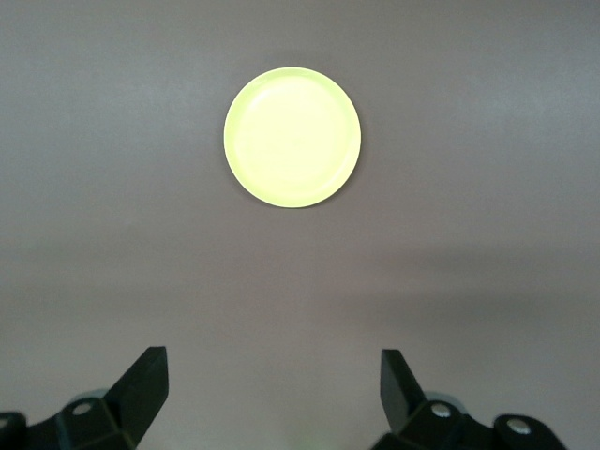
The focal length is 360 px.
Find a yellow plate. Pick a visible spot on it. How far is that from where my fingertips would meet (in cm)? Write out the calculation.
Where the fingertips would meet: at (278, 358), depth ≈ 16.4 cm
Yellow plate: at (292, 127), depth ≈ 49.5 cm
Forward = object depth - fingertip depth = 49.5 - 16.4 = 33.1 cm
Right of the fingertips ≈ -0.2 cm
Down from the fingertips ≈ -19.6 cm
Straight-line distance = sqrt(forward^2 + right^2 + down^2) = sqrt(33.1^2 + (-0.2)^2 + (-19.6)^2) = 38.5 cm
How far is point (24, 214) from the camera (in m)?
0.536
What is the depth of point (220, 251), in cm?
53.4
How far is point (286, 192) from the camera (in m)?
0.510
